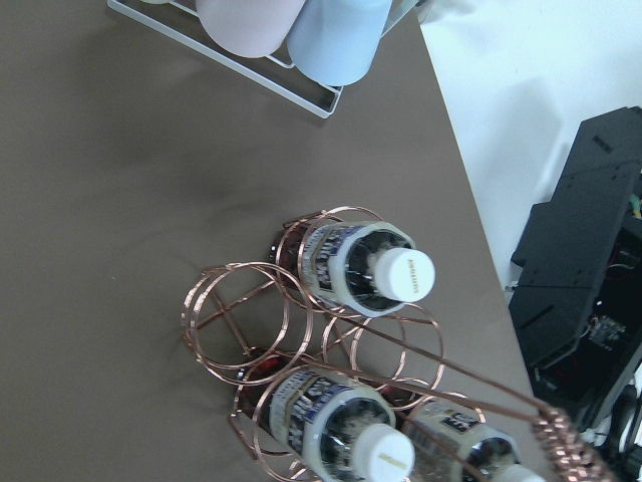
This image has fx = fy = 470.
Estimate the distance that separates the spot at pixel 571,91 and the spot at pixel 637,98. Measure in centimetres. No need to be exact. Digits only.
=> 17
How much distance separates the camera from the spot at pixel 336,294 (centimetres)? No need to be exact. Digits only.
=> 31
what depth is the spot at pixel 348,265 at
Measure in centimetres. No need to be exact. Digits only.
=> 29
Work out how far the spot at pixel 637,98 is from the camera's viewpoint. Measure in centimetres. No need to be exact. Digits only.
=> 84
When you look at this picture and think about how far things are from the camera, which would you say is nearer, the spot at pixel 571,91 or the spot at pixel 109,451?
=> spot at pixel 109,451
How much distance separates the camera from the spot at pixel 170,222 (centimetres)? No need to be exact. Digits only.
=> 42
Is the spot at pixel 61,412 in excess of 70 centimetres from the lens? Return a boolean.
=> false
